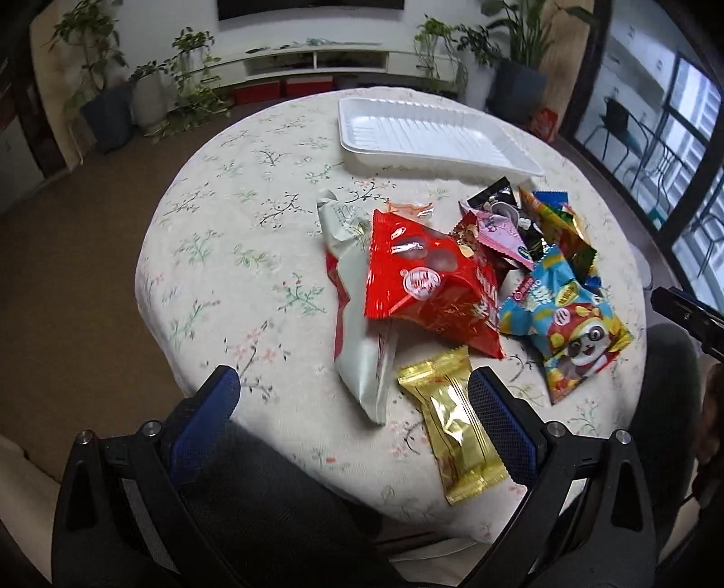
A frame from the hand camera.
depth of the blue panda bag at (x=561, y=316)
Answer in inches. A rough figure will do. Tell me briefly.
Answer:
About 6 inches from the camera.
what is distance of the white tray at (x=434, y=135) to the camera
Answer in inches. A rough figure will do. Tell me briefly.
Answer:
Depth: 15 inches.
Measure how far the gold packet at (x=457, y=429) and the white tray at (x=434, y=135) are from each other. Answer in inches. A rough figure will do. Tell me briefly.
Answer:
~17 inches
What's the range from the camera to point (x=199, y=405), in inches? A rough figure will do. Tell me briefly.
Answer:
3 inches or so.
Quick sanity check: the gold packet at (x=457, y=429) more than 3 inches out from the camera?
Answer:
yes
